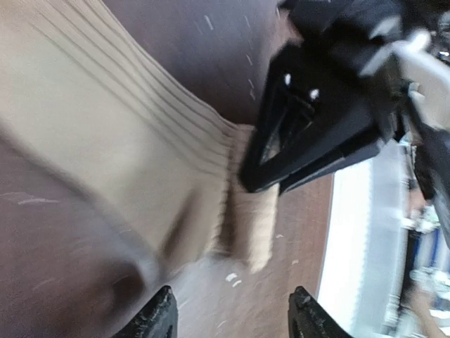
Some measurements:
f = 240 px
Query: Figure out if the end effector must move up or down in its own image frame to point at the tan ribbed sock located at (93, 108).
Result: up
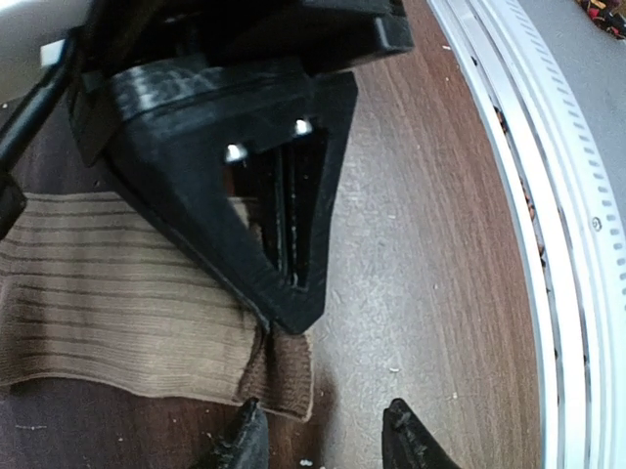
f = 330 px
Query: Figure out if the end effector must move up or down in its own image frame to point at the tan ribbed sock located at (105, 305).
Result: up
